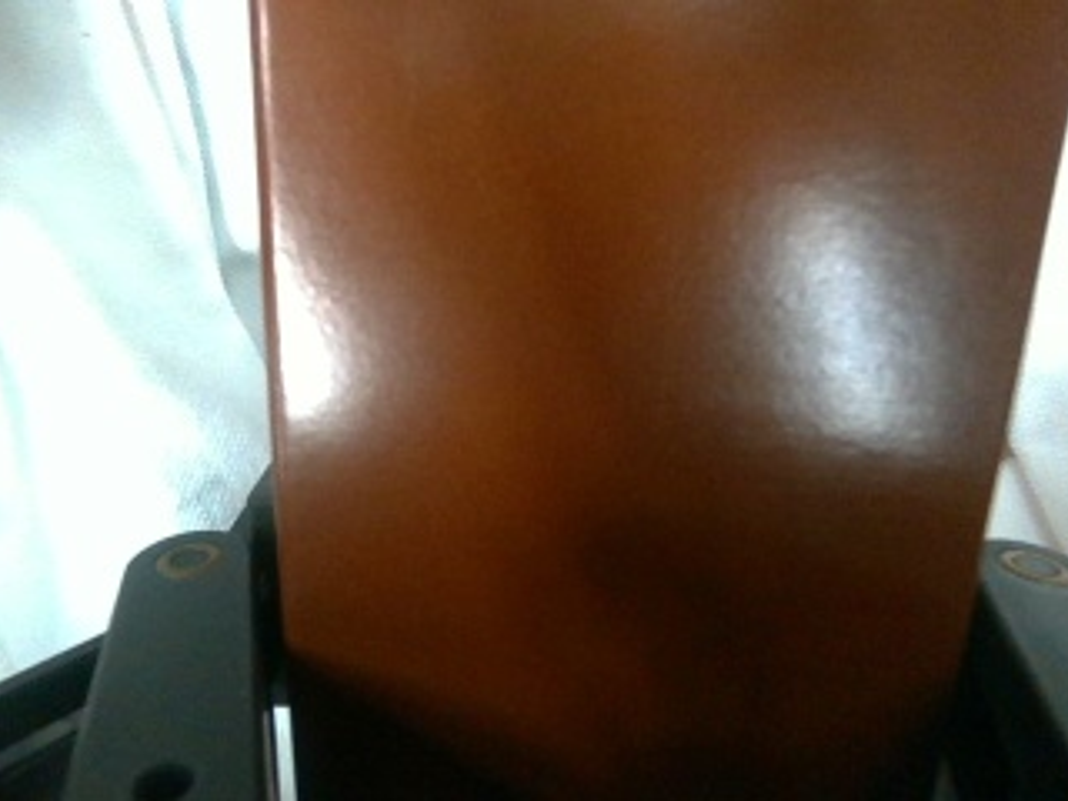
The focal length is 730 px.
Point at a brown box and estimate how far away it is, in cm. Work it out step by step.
Pixel: (652, 385)
Endpoints: (275, 400), (1009, 400)
Size in pixels = 1009 - 275 = 734 px
True size ~ 6.3 cm
Distance = focal length * true size / size in pixels = 730 * 6.3 / 734 = 6.3 cm
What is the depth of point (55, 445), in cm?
10.9
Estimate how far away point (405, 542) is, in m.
0.067
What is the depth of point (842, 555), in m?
0.065
